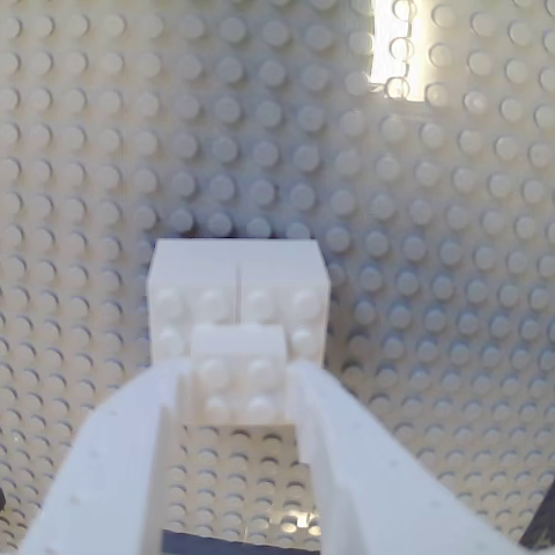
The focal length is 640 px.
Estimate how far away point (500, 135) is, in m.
0.12
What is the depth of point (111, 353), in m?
0.15
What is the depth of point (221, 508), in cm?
17.0
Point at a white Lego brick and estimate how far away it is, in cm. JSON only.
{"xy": [239, 361], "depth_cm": 11.1}
